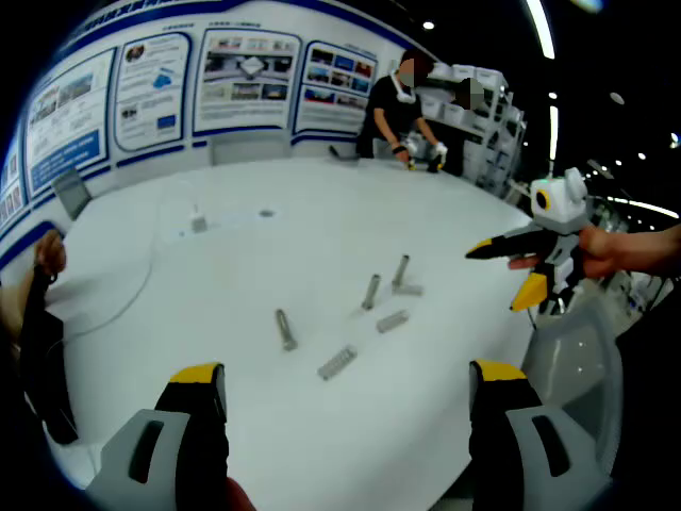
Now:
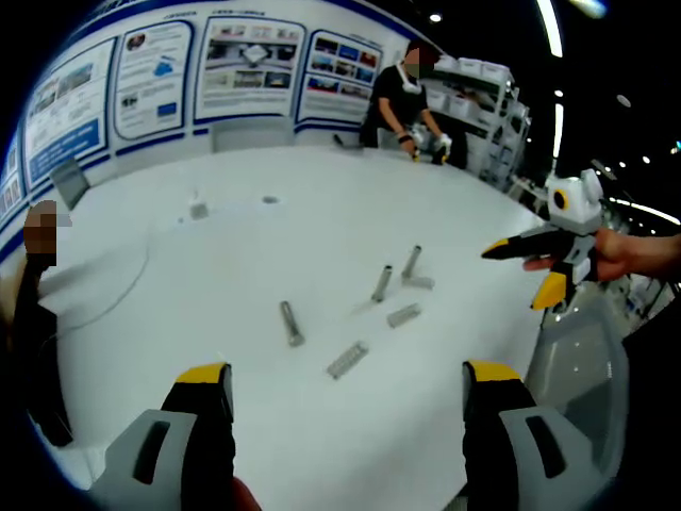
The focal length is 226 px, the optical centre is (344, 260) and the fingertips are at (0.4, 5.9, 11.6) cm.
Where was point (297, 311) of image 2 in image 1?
[290, 318]
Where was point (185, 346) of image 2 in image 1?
[184, 351]
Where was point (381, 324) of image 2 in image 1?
[371, 329]
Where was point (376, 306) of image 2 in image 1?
[366, 312]
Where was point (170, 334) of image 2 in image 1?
[170, 340]
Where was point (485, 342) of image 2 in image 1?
[481, 342]
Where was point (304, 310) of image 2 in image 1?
[298, 316]
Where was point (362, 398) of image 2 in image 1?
[352, 399]
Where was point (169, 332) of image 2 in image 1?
[169, 338]
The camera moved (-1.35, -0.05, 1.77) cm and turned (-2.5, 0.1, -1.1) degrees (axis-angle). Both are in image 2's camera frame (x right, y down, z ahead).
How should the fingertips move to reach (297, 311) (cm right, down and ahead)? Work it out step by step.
In image 1: (290, 318)
Lens distortion: small
Without the rotation = (290, 318) rotated by (2.5, -0.1, 1.1) degrees = (289, 307)
Shift in x = 289 - 297 = -8 px, too small to triangulate
Depth by eye ≈ 27.0 cm
Right of the camera ≈ -5.8 cm
Down from the camera ≈ 6.3 cm
Offset = (right, down, depth) - fingertips = (-5.8, 6.3, 27.0) - (0.4, 5.9, 11.6) = (-6.2, 0.4, 15.4) cm
Between the fingers? no
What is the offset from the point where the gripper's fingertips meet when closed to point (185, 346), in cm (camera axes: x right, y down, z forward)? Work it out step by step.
In image 1: (184, 351)
Lens distortion: too large to triangulate
Depth by eye ≈ 19.4 cm
Right of the camera ≈ -17.8 cm
Down from the camera ≈ 9.6 cm
Offset = (right, down, depth) - fingertips = (-17.8, 9.6, 19.4) - (0.4, 5.9, 11.6) = (-18.2, 3.7, 7.8) cm
Between the fingers? no
